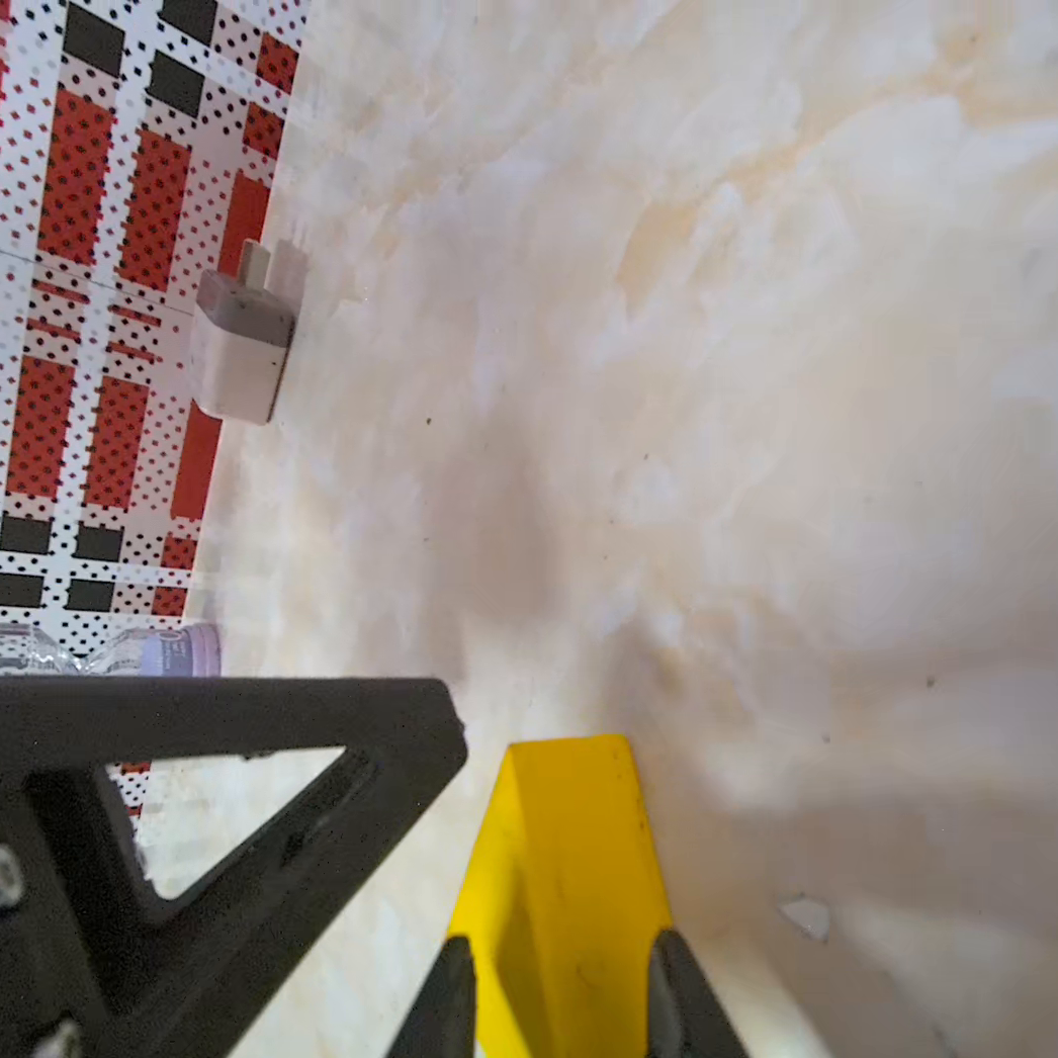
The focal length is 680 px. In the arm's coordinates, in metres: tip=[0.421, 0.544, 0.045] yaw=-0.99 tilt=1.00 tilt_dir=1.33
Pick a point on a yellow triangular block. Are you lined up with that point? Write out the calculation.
Yellow triangular block: pixel (566, 841)
Where the gripper would land if lowered straight down: (545, 986)
Offset right in the picture ≈ -0.002 m
Offset up in the picture ≈ 0.018 m
Picture right, in the arm's axes = (cos(yaw), sin(yaw)) = (cos(-0.99), sin(-0.99)) = (0.549, -0.836)
Picture up, in the arm's axes = (-sin(yaw), cos(yaw)) = (0.836, 0.549)
Move = offset right · picture right + offset up · picture up = -0.002 · (0.549, -0.836) + 0.018 · (0.836, 0.549) = (0.014, 0.012) m
Target = tip + move = (0.421, 0.544) + (0.014, 0.012) = (0.435, 0.556) m
Distance to move = √(0.014² + 0.012²) = 0.018 m
Lined up (within 0.02 m)? 0.018 < 0.02, so yes
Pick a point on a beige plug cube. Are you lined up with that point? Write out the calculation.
Beige plug cube: pixel (246, 337)
Where the gripper would land if lowered straight down: (545, 986)
Offset right in the picture ≈ -0.169 m
Offset up in the picture ≈ 0.169 m
Picture right, in the arm's axes = (cos(yaw), sin(yaw)) = (cos(-0.99), sin(-0.99)) = (0.549, -0.836)
Picture up, in the arm's axes = (-sin(yaw), cos(yaw)) = (0.836, 0.549)
Move = offset right · picture right + offset up · picture up = -0.169 · (0.549, -0.836) + 0.169 · (0.836, 0.549) = (0.049, 0.234) m
Target = tip + move = (0.421, 0.544) + (0.049, 0.234) = (0.470, 0.778) m
Distance to move = √(0.049² + 0.234²) = 0.239 m
Lined up (within 0.02 m)? 0.239 ≥ 0.02, so no
